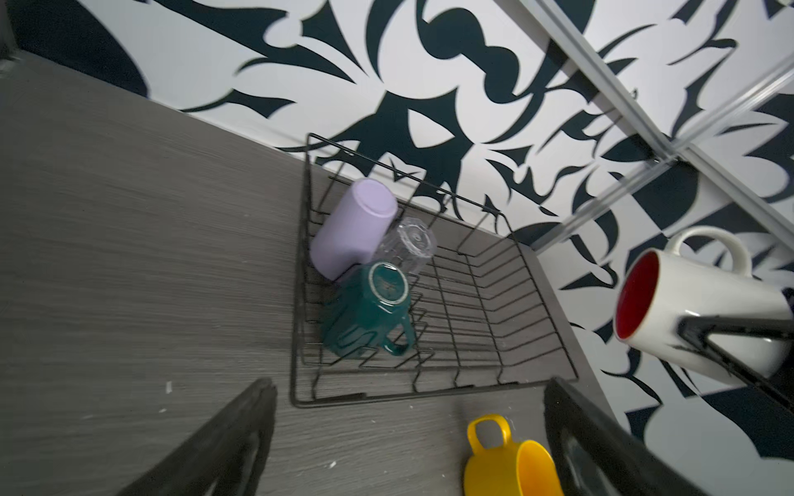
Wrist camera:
Q1. How far does the arm still need to advance before the fingertips are even with the lilac tumbler seen at (345, 242)? Give it in centimeters. Leave out the unit.
A1. 24.9

Q2. Determine the lateral and vertical displacement of the end effector required to align it with the yellow mug seen at (511, 469) in the tool frame. Give it in centimeters. Leave out the unit. Use signs: + is right and up.
A2. 12.0, -27.3

Q3. How far does the lilac tumbler seen at (345, 242) sit to either side of the jaws? Give it in centimeters. Leave out the unit. Positive means right.
A3. -7.3

Q4. How far ahead of your fingertips is the red-lined mug seen at (671, 288), counting only the way the gripper faces? Give it in centimeters. Leave out the unit.
A4. 11.1

Q5. Along the tool's pointing axis, how far past the tip is the yellow mug seen at (511, 469)? Give it in centimeters. Leave out the unit.
A5. 10.7

Q6. Looking at the gripper, is the red-lined mug seen at (671, 288) off to its left or its right?
A6. right

